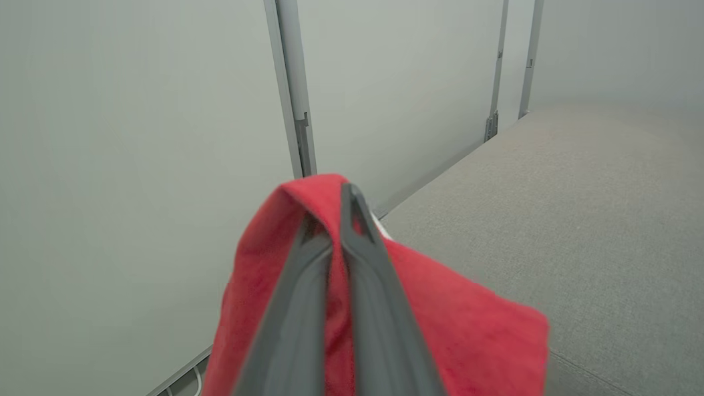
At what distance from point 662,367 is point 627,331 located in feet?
0.145

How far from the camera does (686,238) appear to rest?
1.545 feet

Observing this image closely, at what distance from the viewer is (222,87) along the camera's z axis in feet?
1.884

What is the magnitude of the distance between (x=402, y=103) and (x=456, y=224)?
52.2cm

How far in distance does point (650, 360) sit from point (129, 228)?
72.4cm

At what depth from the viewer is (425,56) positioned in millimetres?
976

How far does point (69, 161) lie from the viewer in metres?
0.442

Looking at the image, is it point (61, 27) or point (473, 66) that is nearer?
point (61, 27)

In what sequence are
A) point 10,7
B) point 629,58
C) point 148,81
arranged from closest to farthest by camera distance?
point 10,7
point 148,81
point 629,58

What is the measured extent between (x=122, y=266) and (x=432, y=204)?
56.3 cm

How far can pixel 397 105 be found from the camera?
96.2 cm

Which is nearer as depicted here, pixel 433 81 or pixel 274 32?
pixel 274 32

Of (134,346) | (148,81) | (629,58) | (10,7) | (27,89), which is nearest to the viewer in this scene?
(10,7)

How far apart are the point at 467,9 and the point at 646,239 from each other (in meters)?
0.894

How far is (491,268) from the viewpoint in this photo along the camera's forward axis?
18.99 inches

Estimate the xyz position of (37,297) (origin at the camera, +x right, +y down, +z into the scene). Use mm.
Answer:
(-464, 148, 463)

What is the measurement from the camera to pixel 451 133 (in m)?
1.255

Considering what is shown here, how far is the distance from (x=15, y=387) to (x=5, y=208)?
0.946 ft

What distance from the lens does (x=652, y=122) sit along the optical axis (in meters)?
0.842

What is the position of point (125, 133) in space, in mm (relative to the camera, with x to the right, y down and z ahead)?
(-349, -100, 483)

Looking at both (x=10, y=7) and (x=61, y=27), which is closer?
(x=10, y=7)

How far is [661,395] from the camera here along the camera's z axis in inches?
13.15

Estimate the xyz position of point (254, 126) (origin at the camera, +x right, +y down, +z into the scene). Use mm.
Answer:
(-197, -146, 649)
